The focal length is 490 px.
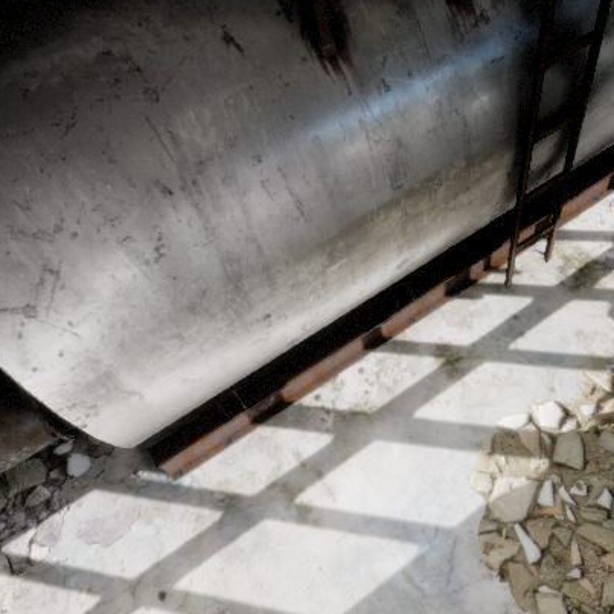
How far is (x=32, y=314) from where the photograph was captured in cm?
305

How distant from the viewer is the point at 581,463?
390 cm

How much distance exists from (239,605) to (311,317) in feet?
8.51

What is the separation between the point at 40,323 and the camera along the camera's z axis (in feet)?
10.1

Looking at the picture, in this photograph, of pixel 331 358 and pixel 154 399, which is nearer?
pixel 154 399

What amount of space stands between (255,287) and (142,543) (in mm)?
2911

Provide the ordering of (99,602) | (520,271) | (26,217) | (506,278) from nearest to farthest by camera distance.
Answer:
(26,217) → (99,602) → (506,278) → (520,271)

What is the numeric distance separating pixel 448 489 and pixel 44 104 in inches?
160

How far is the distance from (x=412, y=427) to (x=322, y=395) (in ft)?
3.48

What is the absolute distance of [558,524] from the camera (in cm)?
373

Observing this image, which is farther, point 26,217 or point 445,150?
point 445,150

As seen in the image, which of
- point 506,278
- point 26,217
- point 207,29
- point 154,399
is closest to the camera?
point 26,217

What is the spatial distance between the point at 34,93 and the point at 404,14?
2282mm

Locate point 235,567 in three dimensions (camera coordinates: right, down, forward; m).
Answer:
(-0.65, 2.39, 4.29)

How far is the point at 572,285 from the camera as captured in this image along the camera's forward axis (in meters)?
5.39

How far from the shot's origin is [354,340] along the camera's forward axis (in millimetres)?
5170

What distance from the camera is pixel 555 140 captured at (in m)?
4.38

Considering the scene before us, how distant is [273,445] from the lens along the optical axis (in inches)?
197

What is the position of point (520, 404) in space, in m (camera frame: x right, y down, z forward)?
(2.16, 0.99, 4.61)

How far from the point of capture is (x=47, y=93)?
303 cm

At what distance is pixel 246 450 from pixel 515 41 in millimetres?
4284

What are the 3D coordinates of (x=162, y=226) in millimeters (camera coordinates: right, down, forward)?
(-847, -460, 3182)

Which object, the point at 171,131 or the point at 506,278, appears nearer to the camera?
the point at 171,131
